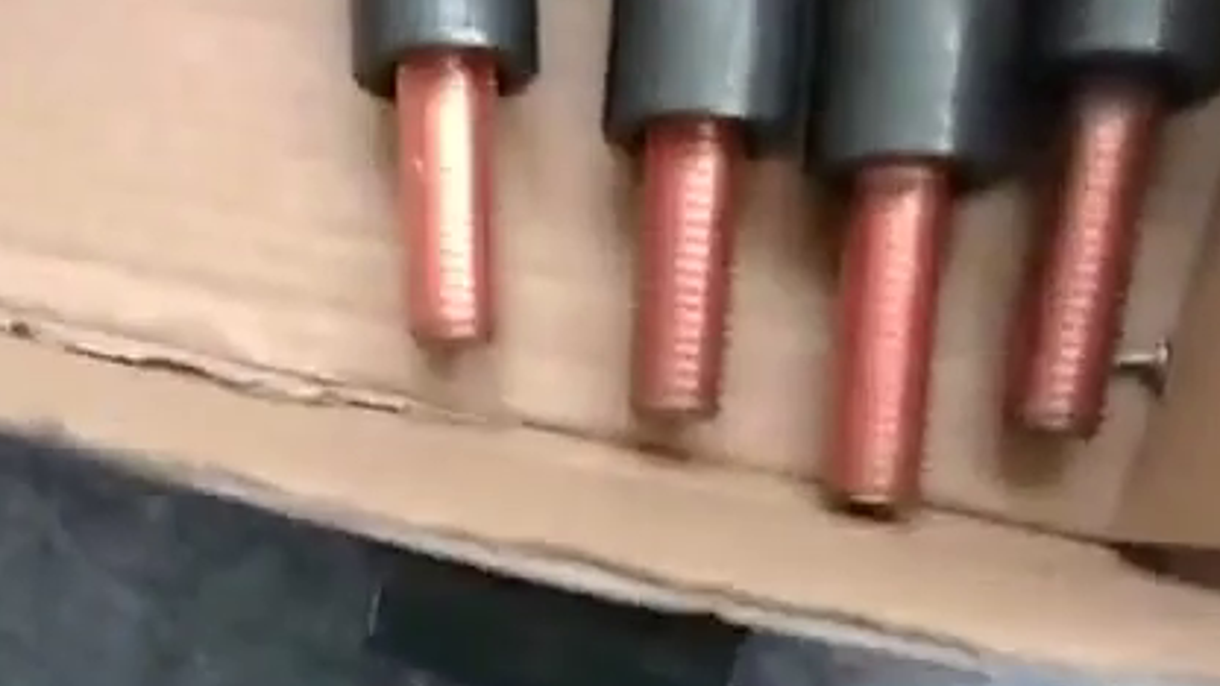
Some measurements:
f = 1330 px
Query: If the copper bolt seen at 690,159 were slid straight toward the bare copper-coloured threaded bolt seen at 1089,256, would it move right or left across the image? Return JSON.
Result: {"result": "right"}
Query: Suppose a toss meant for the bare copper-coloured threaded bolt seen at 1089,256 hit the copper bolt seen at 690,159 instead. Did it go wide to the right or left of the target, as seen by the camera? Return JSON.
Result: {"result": "left"}
